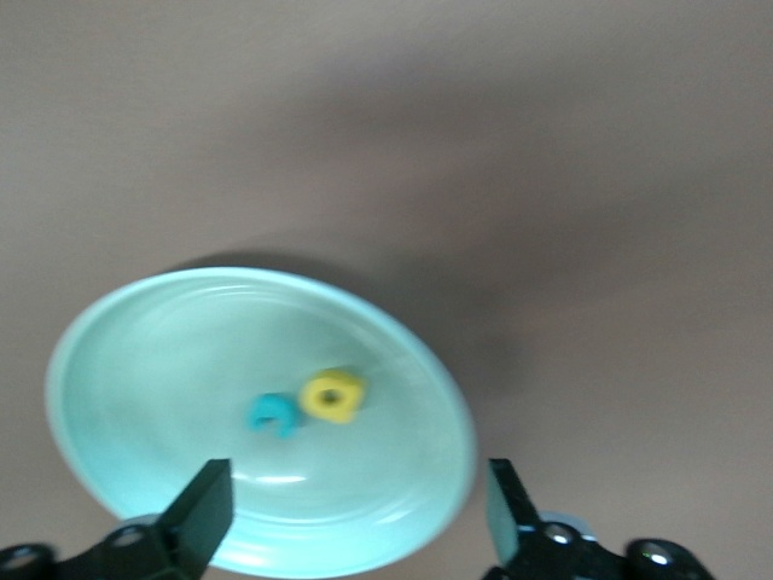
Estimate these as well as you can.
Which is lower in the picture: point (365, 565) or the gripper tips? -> point (365, 565)
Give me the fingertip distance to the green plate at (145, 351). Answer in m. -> about 0.125 m
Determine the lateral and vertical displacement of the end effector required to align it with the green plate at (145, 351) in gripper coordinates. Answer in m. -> left: 0.106 m, then up: 0.031 m
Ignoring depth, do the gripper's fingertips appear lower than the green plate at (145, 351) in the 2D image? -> yes
